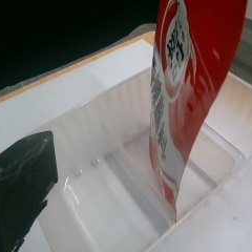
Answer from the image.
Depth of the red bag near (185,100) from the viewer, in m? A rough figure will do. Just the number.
0.12
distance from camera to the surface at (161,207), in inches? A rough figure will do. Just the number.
9
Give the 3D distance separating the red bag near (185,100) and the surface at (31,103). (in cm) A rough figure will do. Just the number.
33
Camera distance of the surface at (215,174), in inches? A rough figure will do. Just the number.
10
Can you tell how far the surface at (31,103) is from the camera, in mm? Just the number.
396
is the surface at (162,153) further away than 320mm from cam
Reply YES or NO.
NO
